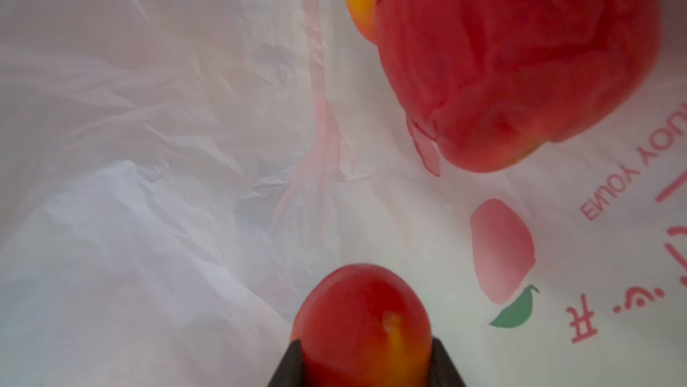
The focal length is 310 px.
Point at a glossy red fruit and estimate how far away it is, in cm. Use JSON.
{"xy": [363, 323], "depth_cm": 8.1}
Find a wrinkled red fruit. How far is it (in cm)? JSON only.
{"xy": [518, 14], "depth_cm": 6.4}
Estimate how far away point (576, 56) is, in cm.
6.4
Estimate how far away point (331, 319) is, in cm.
8.4
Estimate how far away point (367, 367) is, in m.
0.076
